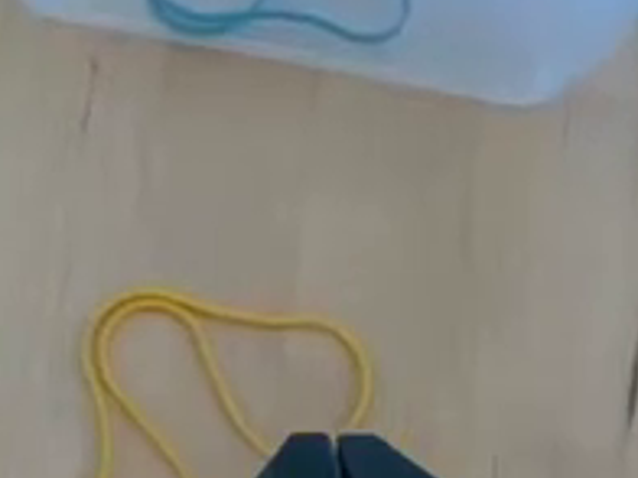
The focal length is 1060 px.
1. How far away from the viewer does the spot at (89, 128) sit?
a. 29.5 centimeters b. 13.8 centimeters
a
2. Along the viewing direction, how far away is the spot at (581, 147)?
a. 16.8 centimeters b. 121.7 centimeters c. 32.5 centimeters d. 62.9 centimeters
c
3. From where this photo was taken, how far away is the spot at (421, 450)?
a. 27.9 centimeters b. 17.5 centimeters c. 44.4 centimeters
a
4. Say how far the spot at (421, 450) is from the spot at (138, 151).
a. 11.3 centimeters b. 2.7 centimeters c. 5.5 centimeters
a
5. The spot at (138, 151) closer than 40 centimeters to the lens?
a. Yes b. No
a
